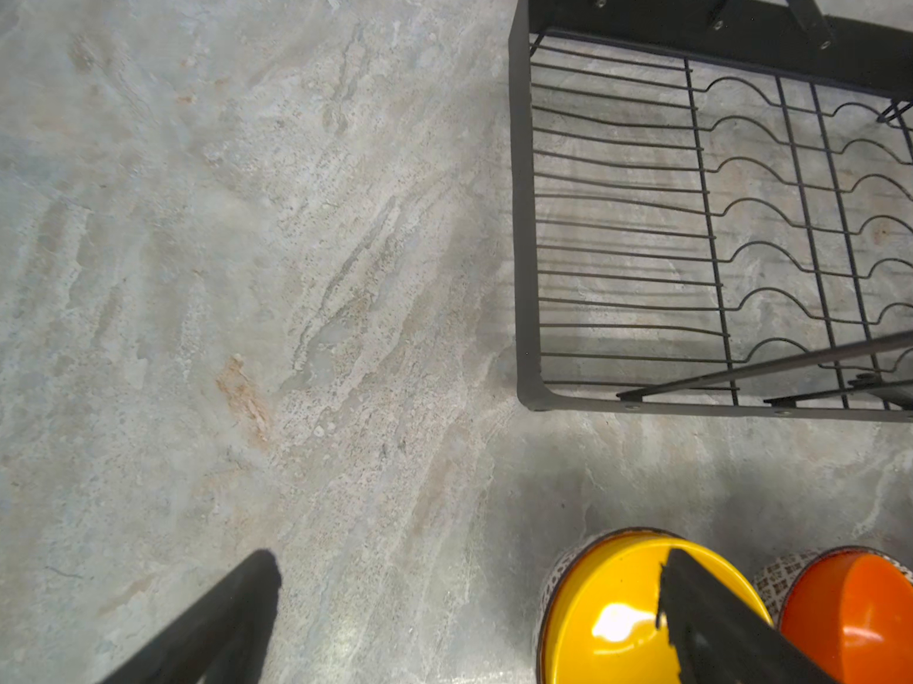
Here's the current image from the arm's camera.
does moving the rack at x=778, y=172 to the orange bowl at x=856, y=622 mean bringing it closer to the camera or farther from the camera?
closer
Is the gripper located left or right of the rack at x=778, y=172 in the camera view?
left
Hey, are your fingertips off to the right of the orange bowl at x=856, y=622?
nope
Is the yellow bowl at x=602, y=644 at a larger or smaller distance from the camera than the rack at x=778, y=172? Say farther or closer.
closer
